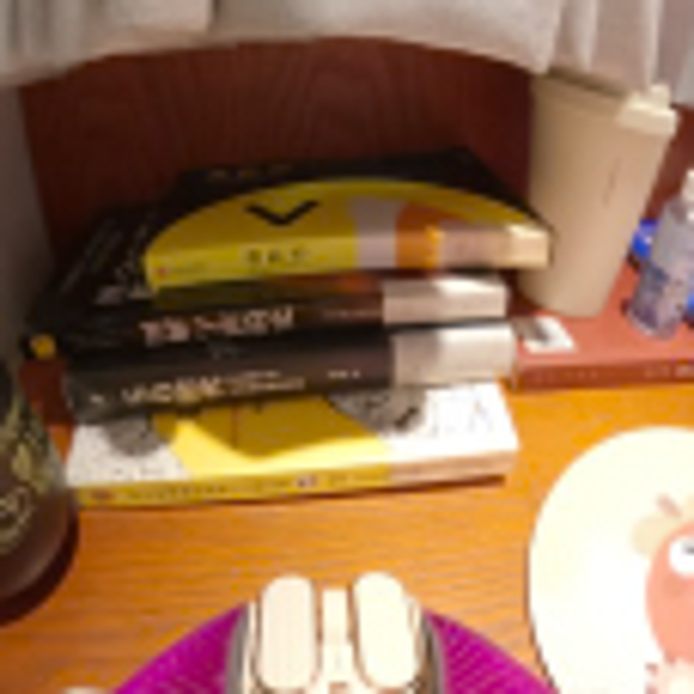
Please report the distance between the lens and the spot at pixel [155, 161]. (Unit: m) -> 0.354 m
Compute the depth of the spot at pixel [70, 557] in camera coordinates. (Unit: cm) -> 20.5 cm
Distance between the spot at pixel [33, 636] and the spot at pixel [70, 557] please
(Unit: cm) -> 4.3 cm
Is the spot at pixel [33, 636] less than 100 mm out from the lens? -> no
